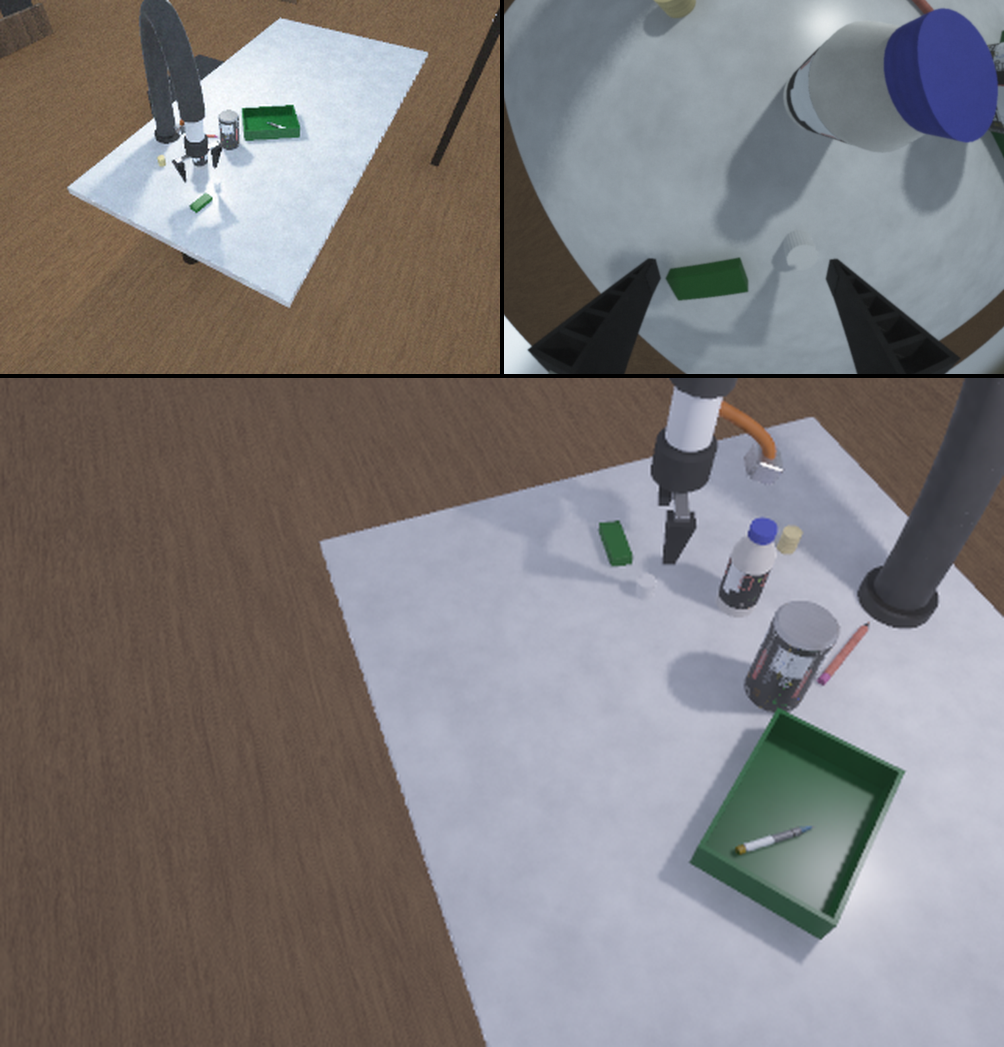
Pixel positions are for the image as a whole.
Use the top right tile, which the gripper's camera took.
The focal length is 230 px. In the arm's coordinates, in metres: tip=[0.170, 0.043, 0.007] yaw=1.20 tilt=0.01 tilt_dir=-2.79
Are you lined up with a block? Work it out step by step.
Block: pixel (708, 280)
Spot straight below the gripper: (745, 222)
Gap right in the image ≈ -0.031 m
Gap up in the image ≈ -0.046 m
Image right, in the arm's axes = (cos(yaw), sin(yaw)) = (cos(1.20), sin(1.20)) = (0.362, 0.932)
Image up, in the arm's axes = (-sin(yaw), cos(yaw)) = (-0.932, 0.362)
Move = gap right · image right + gap up · image up = -0.031 · (0.362, 0.932) + (-0.046) · (-0.932, 0.362) = (0.032, -0.046) m
Goal = tip + move = (0.170, 0.043) + (0.032, -0.046) = (0.202, -0.003) m
Distance to move = √(0.032² + (-0.046)²) = 0.056 m
Lined up (within 0.02 m)? 0.056 ≥ 0.02, so no
